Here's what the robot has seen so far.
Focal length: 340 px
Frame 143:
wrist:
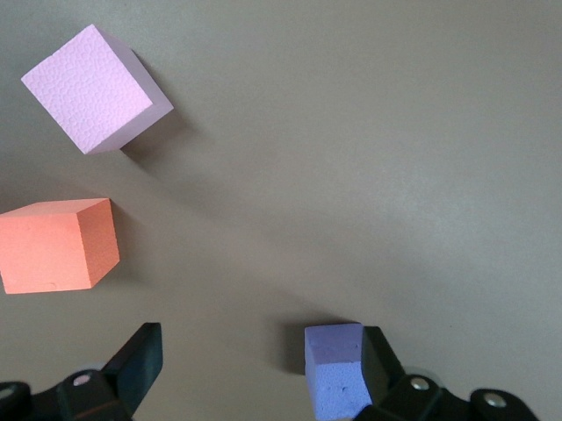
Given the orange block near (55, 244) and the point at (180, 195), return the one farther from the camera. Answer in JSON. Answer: {"result": "point at (180, 195)"}
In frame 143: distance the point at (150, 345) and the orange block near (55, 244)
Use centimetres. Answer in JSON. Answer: {"result_cm": 15.9}
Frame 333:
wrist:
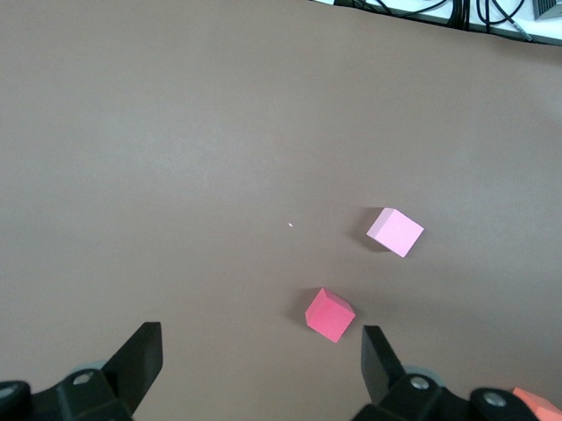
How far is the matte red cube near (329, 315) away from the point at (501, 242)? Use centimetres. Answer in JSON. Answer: {"result_cm": 35.1}
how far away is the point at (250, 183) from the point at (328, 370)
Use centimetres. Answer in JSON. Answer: {"result_cm": 38.6}
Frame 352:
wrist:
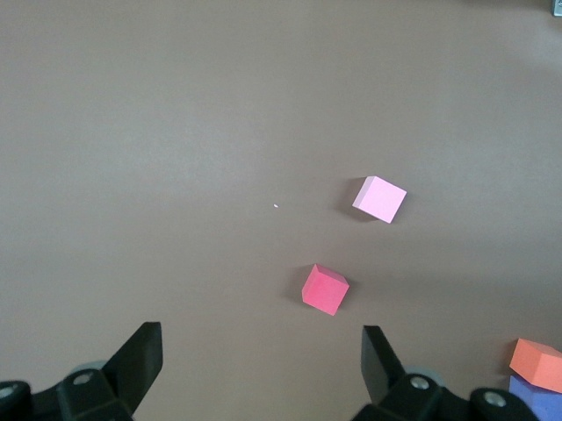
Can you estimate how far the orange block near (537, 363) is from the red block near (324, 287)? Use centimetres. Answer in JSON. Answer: {"result_cm": 40.2}
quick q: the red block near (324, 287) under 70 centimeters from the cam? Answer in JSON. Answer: {"result": true}
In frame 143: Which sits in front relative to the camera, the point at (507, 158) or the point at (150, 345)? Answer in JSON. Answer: {"result": "point at (150, 345)"}
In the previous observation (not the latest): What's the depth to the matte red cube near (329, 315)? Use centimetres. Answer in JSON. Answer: {"result_cm": 57.9}
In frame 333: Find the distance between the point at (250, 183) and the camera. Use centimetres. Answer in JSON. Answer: {"result_cm": 63.2}
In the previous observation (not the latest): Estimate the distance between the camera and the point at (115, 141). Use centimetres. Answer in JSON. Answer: {"result_cm": 63.3}
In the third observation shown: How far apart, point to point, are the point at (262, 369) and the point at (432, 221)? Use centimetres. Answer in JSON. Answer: {"result_cm": 43.1}
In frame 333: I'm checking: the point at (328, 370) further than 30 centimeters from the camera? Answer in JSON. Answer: {"result": true}
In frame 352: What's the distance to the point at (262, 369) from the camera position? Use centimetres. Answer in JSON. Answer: {"result_cm": 66.1}
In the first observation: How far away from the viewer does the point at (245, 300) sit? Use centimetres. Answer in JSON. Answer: {"result_cm": 33.1}
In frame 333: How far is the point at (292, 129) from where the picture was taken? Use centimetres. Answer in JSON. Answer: {"result_cm": 62.6}
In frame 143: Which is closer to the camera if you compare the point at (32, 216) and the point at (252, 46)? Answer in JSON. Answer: {"result": "point at (32, 216)"}
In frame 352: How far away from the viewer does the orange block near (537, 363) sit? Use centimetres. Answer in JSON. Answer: {"result_cm": 59.7}
